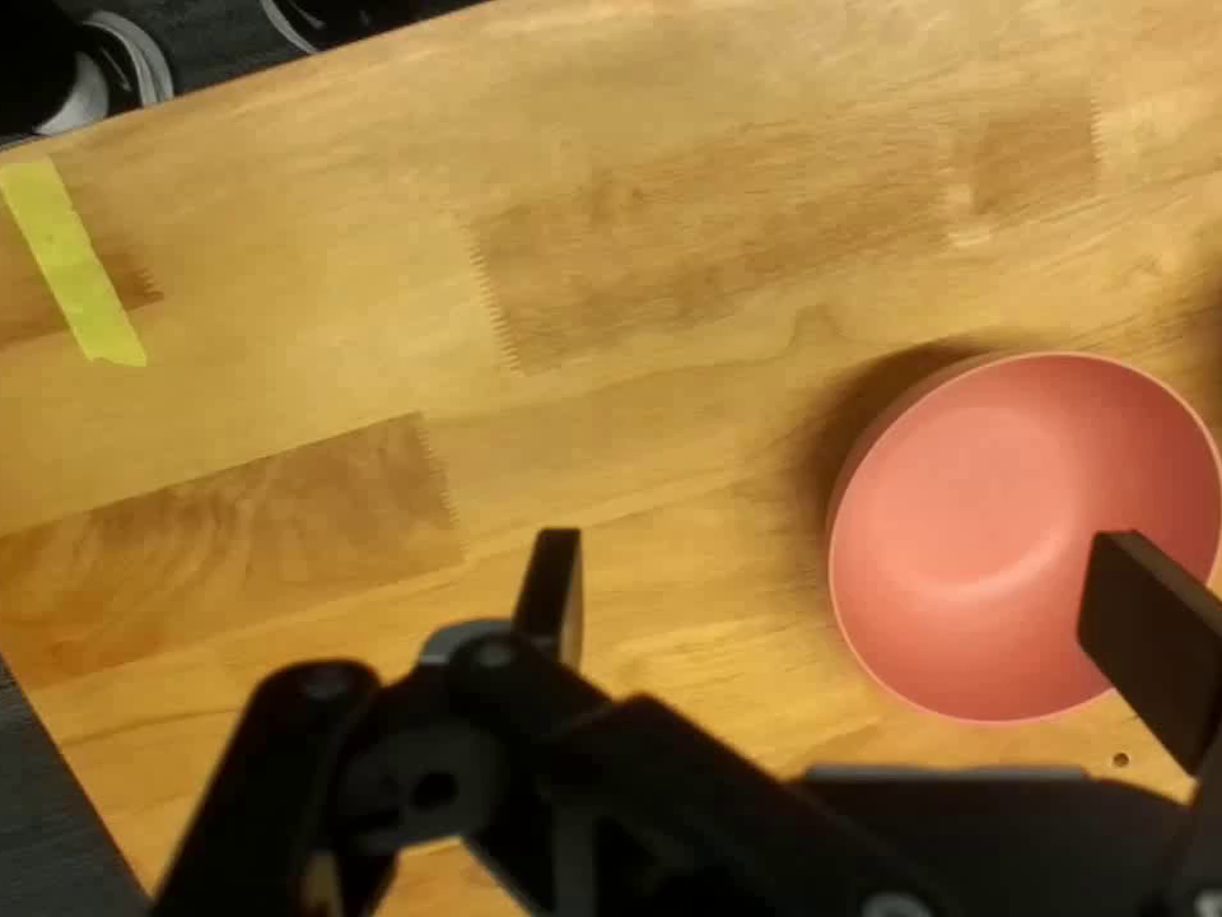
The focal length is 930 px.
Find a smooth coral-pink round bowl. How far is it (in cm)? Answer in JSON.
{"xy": [996, 510], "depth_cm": 45.3}
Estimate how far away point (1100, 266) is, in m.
0.422
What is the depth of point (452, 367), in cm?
41.6
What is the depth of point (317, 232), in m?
0.394
